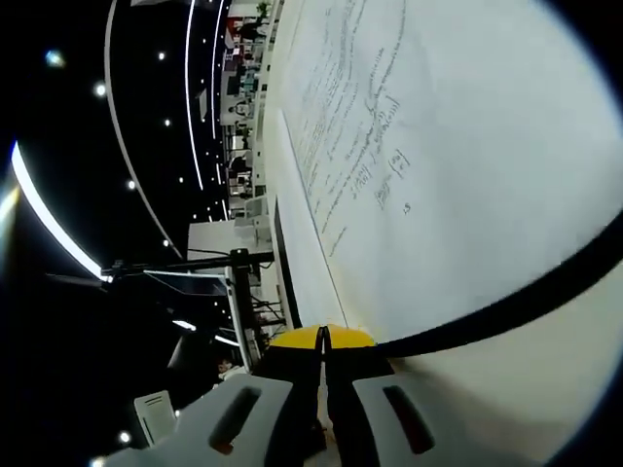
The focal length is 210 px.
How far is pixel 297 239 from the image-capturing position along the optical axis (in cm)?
22.0

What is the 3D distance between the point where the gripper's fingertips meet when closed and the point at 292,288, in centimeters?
18.1

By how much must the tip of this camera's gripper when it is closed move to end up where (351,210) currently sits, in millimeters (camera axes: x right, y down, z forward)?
(10, -74, -38)

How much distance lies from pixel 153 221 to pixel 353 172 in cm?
398.8

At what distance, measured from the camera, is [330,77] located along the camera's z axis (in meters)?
0.087

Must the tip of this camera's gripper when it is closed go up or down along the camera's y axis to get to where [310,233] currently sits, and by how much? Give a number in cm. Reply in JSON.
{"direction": "up", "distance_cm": 6.6}

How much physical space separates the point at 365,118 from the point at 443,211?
0.155 feet

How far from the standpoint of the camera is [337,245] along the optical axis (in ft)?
0.359

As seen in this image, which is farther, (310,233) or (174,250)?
(174,250)

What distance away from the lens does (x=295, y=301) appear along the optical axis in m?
0.289

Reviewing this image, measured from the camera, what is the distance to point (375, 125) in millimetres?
61

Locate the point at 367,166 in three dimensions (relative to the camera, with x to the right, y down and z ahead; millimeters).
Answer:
(18, -26, 71)

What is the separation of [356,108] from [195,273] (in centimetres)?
51.4

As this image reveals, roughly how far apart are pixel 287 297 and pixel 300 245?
21.2 cm

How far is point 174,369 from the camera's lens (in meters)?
0.990

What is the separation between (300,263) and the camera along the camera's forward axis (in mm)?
220

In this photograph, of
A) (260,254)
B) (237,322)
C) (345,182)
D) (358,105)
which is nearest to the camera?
(358,105)

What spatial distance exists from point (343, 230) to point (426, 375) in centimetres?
7.6

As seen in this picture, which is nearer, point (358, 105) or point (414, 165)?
point (414, 165)

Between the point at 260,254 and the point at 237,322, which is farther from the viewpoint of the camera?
the point at 260,254

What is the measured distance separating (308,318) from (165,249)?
4.388 meters

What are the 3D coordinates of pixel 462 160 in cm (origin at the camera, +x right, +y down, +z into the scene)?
(2.9, -1.6, 3.2)

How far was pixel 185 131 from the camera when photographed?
12.232ft

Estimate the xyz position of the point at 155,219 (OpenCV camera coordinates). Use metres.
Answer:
(-2.854, -0.328, 2.719)

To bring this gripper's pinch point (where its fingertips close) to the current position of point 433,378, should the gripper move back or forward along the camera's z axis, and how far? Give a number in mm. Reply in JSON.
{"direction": "back", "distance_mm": 72}

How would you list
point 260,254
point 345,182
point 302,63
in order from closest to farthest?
point 345,182 → point 302,63 → point 260,254

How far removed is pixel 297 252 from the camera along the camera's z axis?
22.9 centimetres
